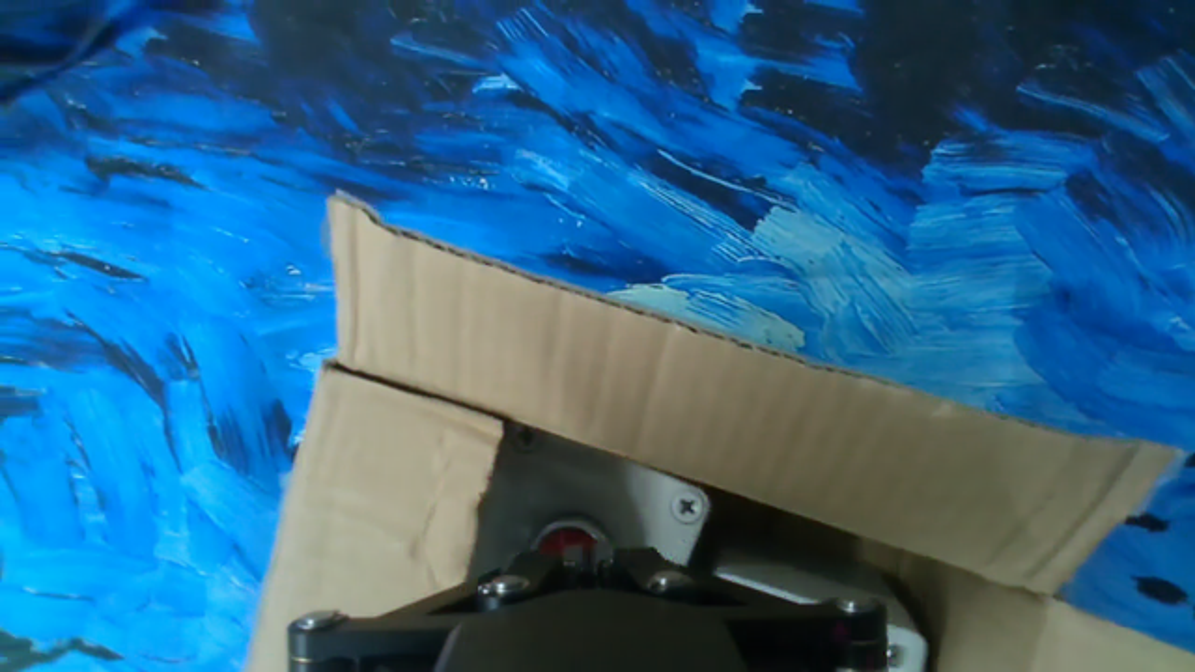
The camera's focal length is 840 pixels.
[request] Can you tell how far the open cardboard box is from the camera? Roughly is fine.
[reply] About 20cm
